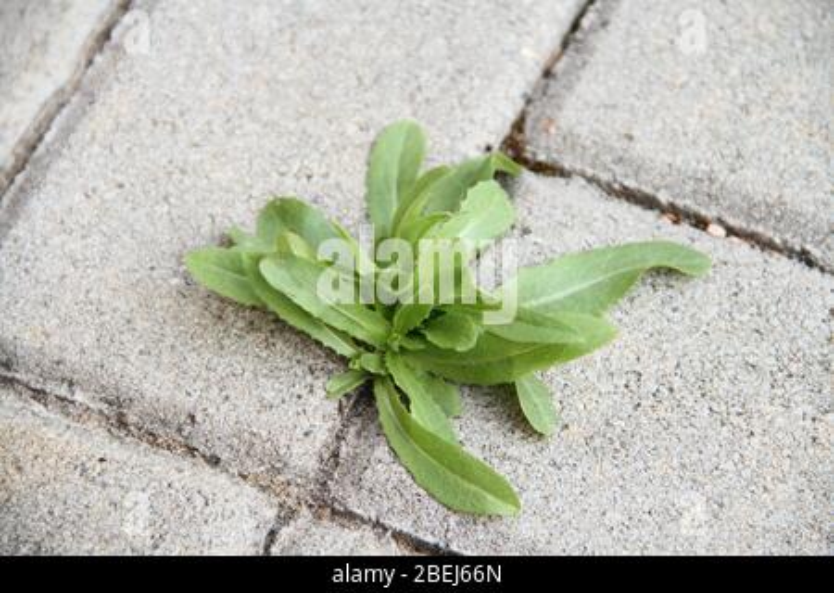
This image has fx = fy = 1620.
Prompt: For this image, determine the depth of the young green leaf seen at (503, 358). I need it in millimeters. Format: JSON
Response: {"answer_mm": 525}

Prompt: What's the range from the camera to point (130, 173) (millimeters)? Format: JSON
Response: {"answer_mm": 600}

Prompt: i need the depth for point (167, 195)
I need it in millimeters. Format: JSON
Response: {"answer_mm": 594}

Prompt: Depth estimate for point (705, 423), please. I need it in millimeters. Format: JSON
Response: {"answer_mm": 544}

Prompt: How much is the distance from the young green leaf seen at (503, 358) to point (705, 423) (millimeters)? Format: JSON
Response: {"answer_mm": 75}

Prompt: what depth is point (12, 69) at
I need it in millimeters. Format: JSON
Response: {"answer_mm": 625}

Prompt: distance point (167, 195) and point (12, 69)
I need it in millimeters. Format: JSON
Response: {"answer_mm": 88}

